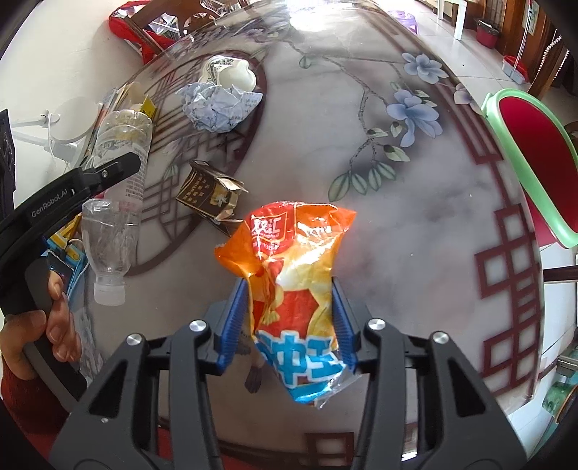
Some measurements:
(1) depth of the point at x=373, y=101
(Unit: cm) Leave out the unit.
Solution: 18.5
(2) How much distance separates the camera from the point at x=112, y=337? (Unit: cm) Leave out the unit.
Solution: 22.5
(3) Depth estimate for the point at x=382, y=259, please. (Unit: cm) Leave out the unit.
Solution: 15.2
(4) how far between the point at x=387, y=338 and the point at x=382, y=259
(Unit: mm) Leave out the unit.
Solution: 93
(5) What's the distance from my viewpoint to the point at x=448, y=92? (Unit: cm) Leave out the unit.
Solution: 15.9
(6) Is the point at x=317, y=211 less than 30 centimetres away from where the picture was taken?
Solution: yes
